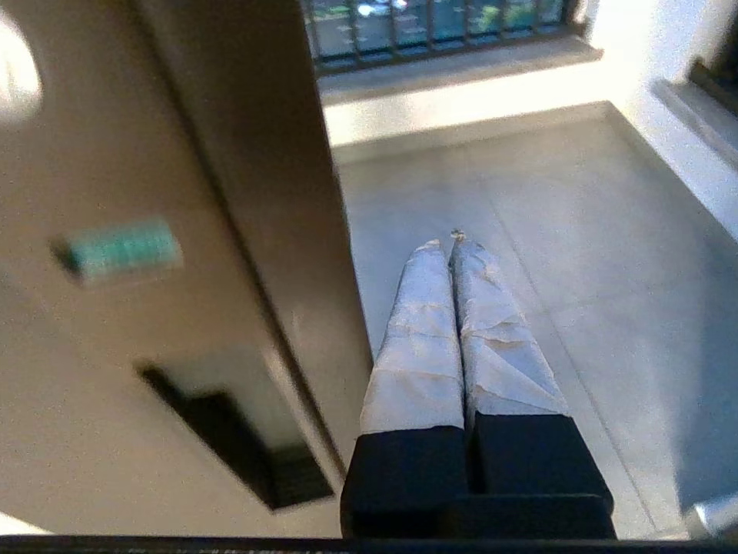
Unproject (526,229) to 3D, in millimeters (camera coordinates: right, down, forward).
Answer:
(499, -149, 1546)

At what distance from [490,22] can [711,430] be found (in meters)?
1.451

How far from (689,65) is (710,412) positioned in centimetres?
107.3

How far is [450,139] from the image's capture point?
6.043 ft

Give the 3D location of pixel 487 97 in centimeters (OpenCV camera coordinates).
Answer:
(42.5, -64.8, 177.5)

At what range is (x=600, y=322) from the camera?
1.319m

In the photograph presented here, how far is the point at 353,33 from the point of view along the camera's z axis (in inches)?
64.84

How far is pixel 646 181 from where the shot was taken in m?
1.617

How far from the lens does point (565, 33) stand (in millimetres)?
1780

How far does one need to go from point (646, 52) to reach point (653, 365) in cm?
110.5

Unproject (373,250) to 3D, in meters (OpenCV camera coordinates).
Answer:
(0.015, -0.082, 1.545)

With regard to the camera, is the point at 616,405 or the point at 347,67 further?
the point at 347,67

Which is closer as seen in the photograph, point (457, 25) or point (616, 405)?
point (616, 405)

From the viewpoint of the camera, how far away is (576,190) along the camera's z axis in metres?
1.626

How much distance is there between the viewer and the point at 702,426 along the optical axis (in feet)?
3.649

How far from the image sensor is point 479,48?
5.762 ft

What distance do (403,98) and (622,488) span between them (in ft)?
4.430

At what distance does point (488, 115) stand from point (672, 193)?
694 mm

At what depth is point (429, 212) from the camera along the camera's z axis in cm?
162.4

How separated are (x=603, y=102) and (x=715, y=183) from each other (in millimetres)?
620
